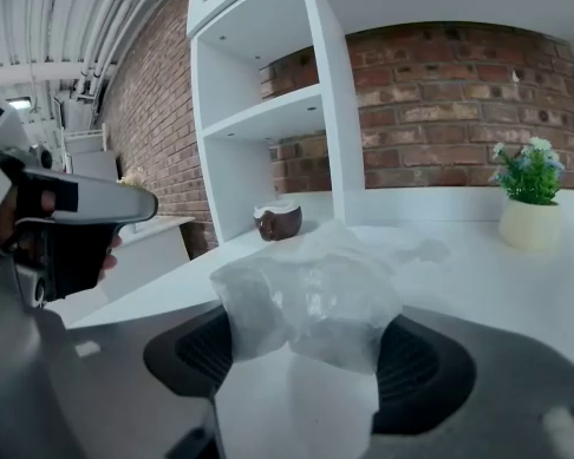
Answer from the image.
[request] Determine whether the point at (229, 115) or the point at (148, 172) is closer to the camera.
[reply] point at (229, 115)
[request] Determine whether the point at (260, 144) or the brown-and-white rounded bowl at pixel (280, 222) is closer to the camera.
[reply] brown-and-white rounded bowl at pixel (280, 222)
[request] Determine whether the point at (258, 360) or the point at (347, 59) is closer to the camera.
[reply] point at (258, 360)
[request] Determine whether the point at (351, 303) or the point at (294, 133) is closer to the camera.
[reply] point at (351, 303)
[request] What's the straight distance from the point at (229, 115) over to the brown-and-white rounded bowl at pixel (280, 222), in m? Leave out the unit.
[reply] 0.285
